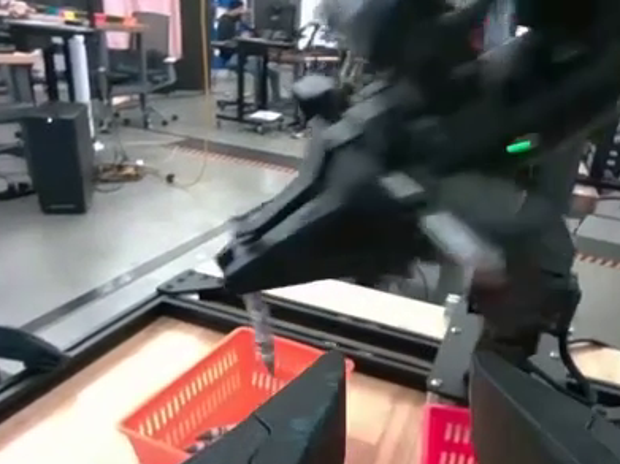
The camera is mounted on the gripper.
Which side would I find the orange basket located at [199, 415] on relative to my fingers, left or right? Left
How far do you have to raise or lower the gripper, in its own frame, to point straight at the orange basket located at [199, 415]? 7.2 inches down
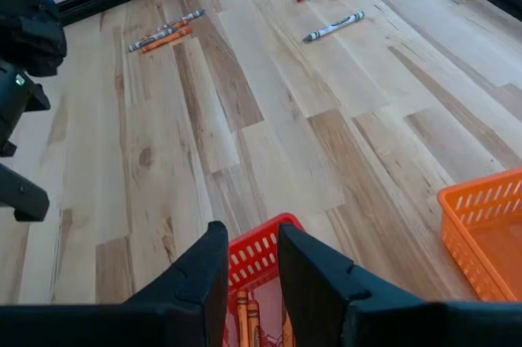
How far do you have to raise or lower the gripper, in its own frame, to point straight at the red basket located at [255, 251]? 3.5 inches down
